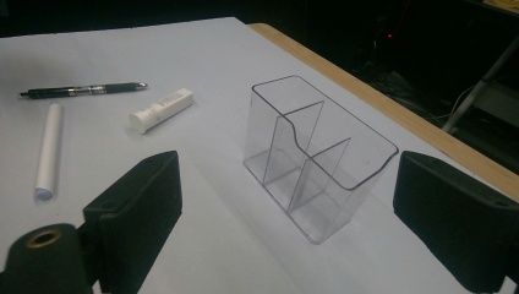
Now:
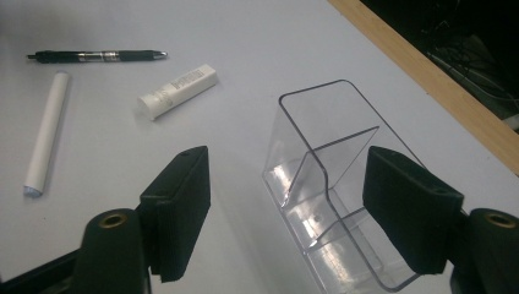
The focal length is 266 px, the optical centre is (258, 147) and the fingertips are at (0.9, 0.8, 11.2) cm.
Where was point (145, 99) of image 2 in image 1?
[137, 114]
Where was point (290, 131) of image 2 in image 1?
[264, 107]
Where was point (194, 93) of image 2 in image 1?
[176, 111]
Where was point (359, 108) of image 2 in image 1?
[309, 91]
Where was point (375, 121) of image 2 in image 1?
[320, 98]
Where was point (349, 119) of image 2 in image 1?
[303, 101]
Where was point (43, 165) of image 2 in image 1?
[51, 173]
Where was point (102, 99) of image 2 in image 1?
[95, 122]
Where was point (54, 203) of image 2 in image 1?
[64, 203]
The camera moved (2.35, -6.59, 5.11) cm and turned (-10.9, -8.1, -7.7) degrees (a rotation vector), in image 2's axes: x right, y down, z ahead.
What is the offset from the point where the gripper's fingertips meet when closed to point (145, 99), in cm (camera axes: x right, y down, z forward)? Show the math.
Match in image 1: (137, 114)
Lens distortion: small
Without the rotation = (137, 114) rotated by (10.9, 8.1, 7.7) degrees = (184, 50)
Parallax in y = 50 − 99 = -49 px
Pixels from centre = 50 − 147 = -97 px
Depth = (focal length × move down − pixels from centre × move ahead) ÷ parallax = (266 × (-6.59) − (-97) × 5.11) ÷ (-49) = (-1752.94 − (-495.67)) ÷ (-49) = -1257.27 ÷ (-49) = 25.7 cm
Right of the camera ≈ -11.1 cm
Down from the camera ≈ -4.6 cm
Offset = (right, down, depth) − fingertips = (-11.1, -4.6, 25.7) − (0.9, 0.8, 11.2) = (-12.0, -5.4, 14.5) cm
Would closing now pinch that exact spot? no
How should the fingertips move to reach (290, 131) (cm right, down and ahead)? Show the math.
Match in image 1: (264, 107)
Lens distortion: small
Without the rotation = (264, 107) rotated by (10.9, 8.1, 7.7) degrees = (312, 56)
Parallax in y = 56 − 131 = -75 px
Pixels from centre = 56 − 147 = -91 px
Depth = (focal length × move down − pixels from centre × move ahead) ÷ parallax = (266 × (-6.59) − (-91) × 5.11) ÷ (-75) = (-1752.94 − (-465.01)) ÷ (-75) = -1287.93 ÷ (-75) = 17.2 cm
Right of the camera = (x − centre x) × depth ÷ focal length = (290 − 258) × 17.2 ÷ 266 = 2.1 cm
Down from the camera = (y − centre y) × depth ÷ focal length = (131 − 147) × 17.2 ÷ 266 = -1.0 cm
Offset = (right, down, depth) − fingertips = (2.1, -1.0, 17.2) − (0.9, 0.8, 11.2) = (1.2, -1.8, 6.0) cm
Would closing now pinch that exact spot? no
